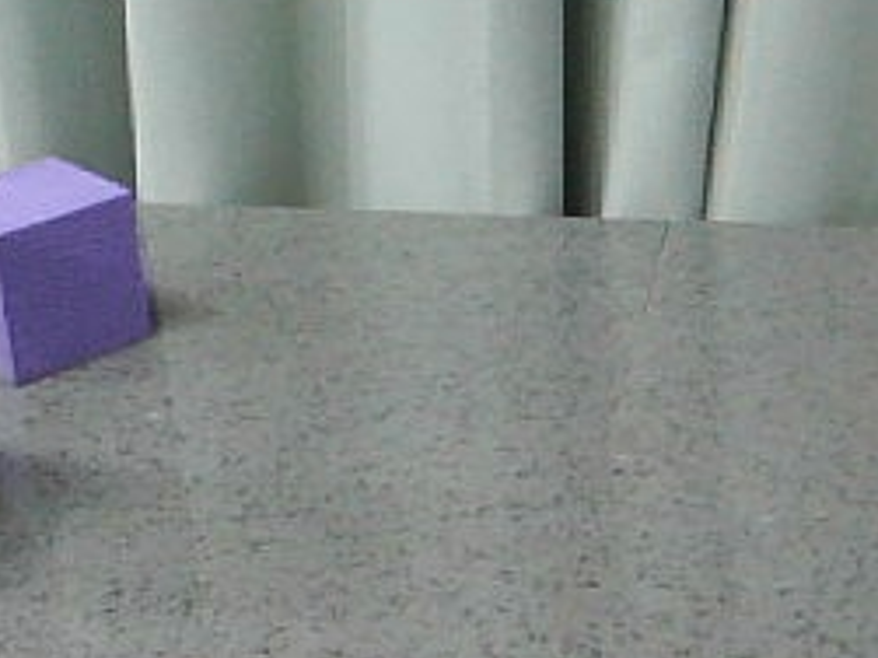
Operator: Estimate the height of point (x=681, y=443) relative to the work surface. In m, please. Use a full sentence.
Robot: Measured up from the work surface, point (x=681, y=443) is at 0.000 m.
